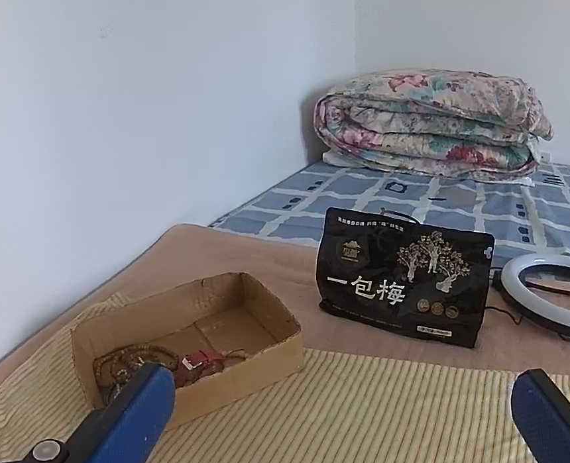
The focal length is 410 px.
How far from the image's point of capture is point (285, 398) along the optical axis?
0.436 meters

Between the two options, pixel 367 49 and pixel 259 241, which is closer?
pixel 259 241

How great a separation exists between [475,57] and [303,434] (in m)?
1.565

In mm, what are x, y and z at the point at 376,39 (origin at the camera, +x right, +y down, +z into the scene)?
(366, -825, 1574)

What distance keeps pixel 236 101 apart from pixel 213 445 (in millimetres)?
828

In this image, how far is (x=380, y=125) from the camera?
122.9cm

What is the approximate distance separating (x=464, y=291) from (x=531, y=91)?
38.15 inches

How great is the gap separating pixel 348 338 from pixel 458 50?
1405 mm

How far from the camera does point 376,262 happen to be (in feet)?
1.760

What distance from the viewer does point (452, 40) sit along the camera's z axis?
1429 mm

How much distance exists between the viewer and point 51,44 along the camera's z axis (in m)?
0.521

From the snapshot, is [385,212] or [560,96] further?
[560,96]

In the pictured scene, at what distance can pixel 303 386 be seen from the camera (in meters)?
0.453

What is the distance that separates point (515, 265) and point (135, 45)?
79.1 centimetres

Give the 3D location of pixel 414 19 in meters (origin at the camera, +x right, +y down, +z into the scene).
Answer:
(0.508, -0.887, 1.465)

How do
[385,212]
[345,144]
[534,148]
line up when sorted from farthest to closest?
[345,144] > [534,148] > [385,212]

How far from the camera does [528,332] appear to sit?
0.487 m

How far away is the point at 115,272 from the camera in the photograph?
73.7 cm

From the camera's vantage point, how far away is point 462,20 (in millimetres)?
1377

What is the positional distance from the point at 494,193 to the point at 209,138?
2.580ft

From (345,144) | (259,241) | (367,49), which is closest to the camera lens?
(259,241)

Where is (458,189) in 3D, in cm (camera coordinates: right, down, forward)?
(49.4, -12.3, 108.9)

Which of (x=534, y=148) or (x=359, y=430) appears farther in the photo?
(x=534, y=148)
